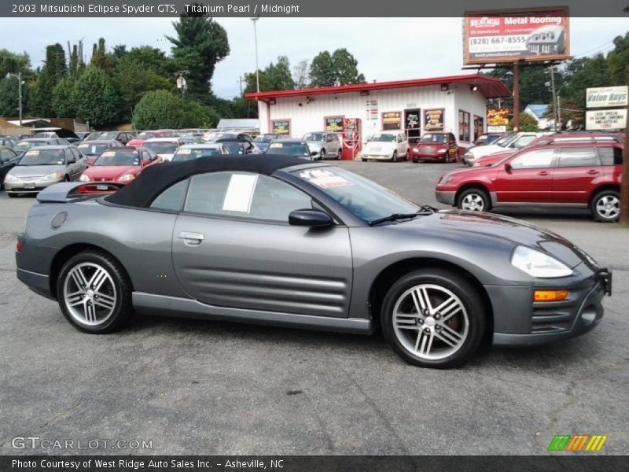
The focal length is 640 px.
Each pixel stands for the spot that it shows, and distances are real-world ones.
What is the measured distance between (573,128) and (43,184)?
43.3 metres

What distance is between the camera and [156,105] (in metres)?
58.2

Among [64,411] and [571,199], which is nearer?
[64,411]

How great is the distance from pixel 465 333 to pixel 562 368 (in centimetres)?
71

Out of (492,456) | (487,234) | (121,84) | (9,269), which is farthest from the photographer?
(121,84)

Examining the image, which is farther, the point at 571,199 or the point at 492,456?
the point at 571,199

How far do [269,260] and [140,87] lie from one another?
74391 millimetres

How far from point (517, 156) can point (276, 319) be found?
9.90m

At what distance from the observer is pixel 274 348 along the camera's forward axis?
4707 millimetres

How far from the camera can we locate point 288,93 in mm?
38906

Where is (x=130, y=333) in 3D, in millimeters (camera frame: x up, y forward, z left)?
(-785, 5164, 1485)

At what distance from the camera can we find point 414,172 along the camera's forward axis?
24.9m

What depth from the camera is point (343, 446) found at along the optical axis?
320 centimetres

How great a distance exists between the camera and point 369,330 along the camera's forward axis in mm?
4355

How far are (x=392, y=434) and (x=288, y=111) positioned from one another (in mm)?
38331

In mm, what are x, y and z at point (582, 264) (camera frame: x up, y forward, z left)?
(-195, 4348, -1823)

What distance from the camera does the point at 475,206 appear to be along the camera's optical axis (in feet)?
44.1

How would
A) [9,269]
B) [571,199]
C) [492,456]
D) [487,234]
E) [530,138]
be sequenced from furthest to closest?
[530,138] → [571,199] → [9,269] → [487,234] → [492,456]

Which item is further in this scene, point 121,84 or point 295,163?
point 121,84

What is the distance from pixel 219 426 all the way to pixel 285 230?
1.56 meters

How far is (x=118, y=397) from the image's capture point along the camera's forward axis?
3844 mm

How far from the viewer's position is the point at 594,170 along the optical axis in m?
12.6

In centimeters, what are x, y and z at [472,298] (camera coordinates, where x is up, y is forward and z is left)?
(-40, 406, -100)
